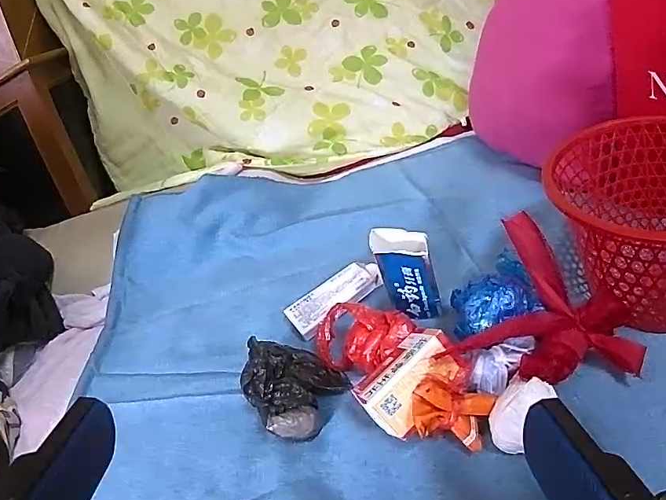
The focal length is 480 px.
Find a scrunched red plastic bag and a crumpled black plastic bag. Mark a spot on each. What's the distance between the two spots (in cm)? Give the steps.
Scrunched red plastic bag: pixel (363, 333), depth ≈ 44.5 cm
Crumpled black plastic bag: pixel (282, 384), depth ≈ 42.1 cm
Difference in the image plane ≈ 8.5 cm
Depth difference = 44.5 - 42.1 = 2.4 cm
Total distance = √(difference in the image plane² + depth difference²) = √(8.5² + 2.4²) = 8.8 cm
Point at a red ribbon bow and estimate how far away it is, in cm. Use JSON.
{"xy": [561, 329], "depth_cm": 36.2}
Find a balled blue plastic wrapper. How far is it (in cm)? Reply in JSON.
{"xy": [492, 297], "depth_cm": 39.9}
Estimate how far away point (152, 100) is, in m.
1.077
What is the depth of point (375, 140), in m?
0.974
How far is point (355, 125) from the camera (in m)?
0.980
